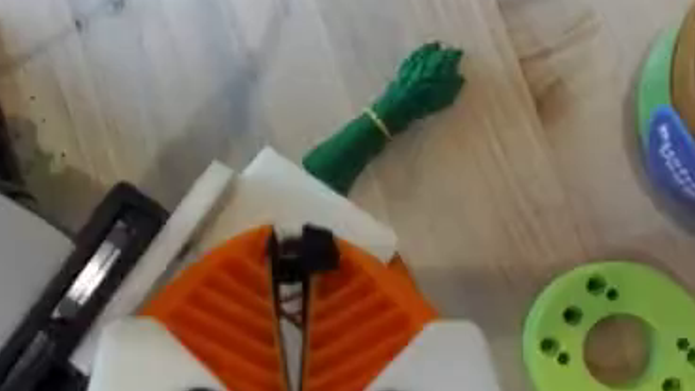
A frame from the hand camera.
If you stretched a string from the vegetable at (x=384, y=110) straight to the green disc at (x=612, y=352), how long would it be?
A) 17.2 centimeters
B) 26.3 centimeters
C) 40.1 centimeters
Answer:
A) 17.2 centimeters
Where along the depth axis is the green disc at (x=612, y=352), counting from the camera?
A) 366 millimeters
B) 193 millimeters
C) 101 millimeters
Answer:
A) 366 millimeters
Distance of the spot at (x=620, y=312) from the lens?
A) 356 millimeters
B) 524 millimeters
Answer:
A) 356 millimeters
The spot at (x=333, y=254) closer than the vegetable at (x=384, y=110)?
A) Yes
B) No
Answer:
A) Yes
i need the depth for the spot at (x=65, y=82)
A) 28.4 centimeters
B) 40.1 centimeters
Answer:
B) 40.1 centimeters
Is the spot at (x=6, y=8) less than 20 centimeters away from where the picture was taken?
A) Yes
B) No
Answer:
B) No
